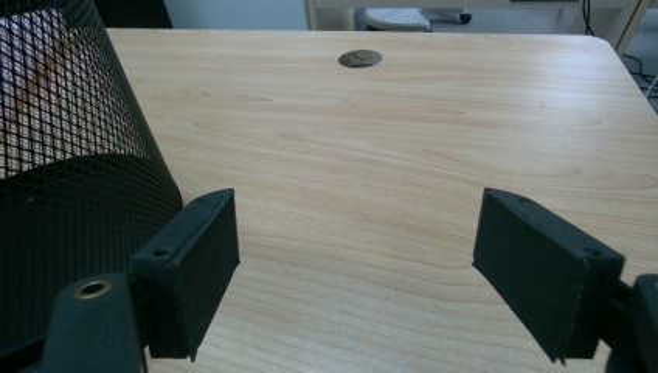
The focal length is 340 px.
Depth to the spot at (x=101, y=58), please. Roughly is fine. 16 cm
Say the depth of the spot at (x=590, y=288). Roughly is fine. 6 cm
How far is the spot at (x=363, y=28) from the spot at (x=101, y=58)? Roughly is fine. 214 cm
